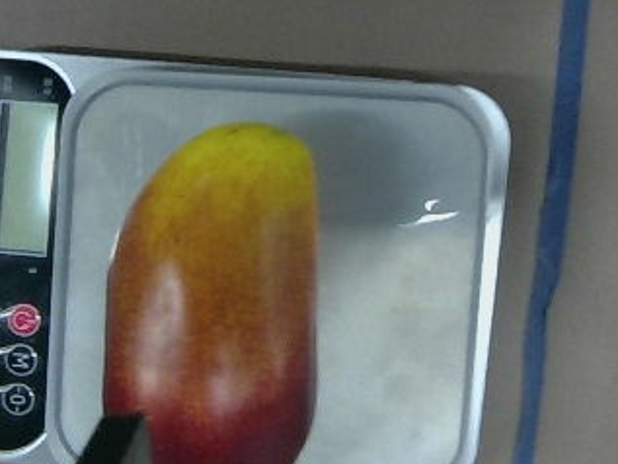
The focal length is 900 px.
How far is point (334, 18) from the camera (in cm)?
34.2
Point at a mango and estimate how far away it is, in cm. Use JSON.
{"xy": [211, 310], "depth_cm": 24.9}
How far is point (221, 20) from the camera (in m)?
0.343
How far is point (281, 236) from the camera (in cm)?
26.0
